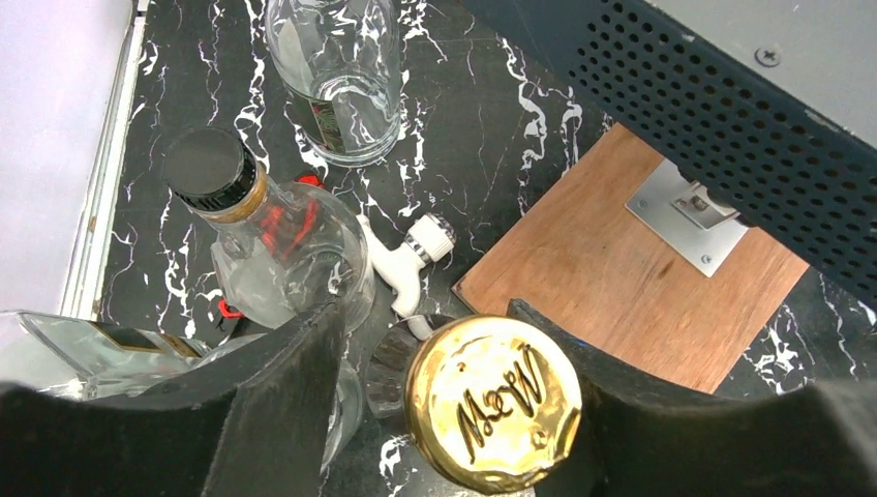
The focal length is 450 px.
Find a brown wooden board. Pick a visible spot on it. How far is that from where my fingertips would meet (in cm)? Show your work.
Where the fingertips would meet: at (423, 306), depth ≈ 14.9 cm
Brown wooden board: at (579, 261), depth ≈ 40.0 cm
Ahead = object depth - fingertip depth = 40.0 - 14.9 = 25.1 cm
Right of the fingertips ≈ 13.6 cm
Down from the fingertips ≈ -1.0 cm
Distance = √(ahead² + right² + down²) = √(25.1² + 13.6² + (-1.0)²) = 28.6 cm
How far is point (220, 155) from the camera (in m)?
0.148
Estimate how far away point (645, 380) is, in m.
0.081
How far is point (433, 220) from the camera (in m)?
0.383
